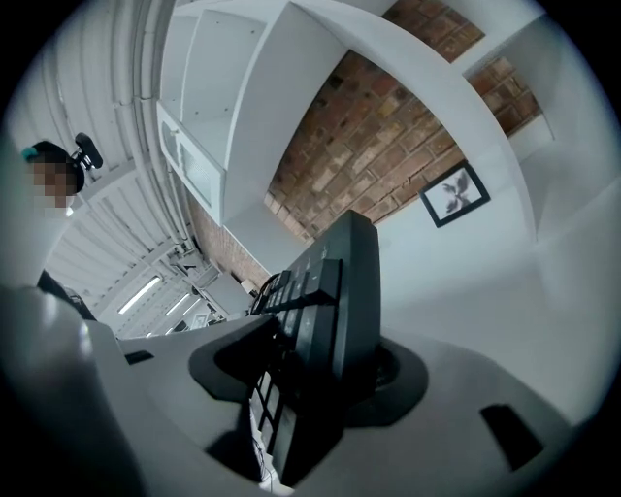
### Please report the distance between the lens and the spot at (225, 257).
The camera is 2.17 meters from the spot at (225, 257).

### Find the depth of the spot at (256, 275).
Approximately 1.76 meters.

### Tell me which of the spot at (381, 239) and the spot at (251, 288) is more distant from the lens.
The spot at (251, 288) sits farther back.

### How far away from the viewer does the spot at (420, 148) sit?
0.32 meters.

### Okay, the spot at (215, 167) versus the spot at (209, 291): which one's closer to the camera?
It's the spot at (215, 167).

